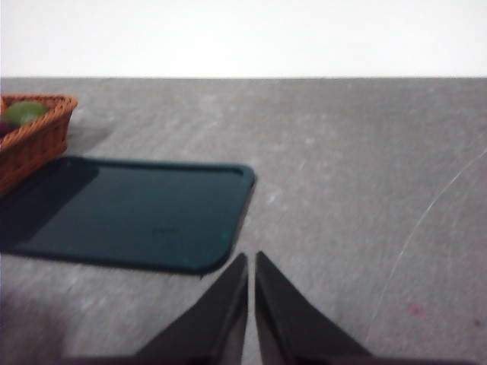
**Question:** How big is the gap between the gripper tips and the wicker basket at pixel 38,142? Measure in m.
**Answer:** 0.398 m

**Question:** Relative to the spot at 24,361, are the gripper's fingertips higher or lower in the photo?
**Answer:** higher

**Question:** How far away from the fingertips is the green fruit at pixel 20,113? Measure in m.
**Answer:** 0.437 m

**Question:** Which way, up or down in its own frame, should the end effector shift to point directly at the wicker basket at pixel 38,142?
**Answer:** down

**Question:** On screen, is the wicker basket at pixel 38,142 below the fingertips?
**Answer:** no

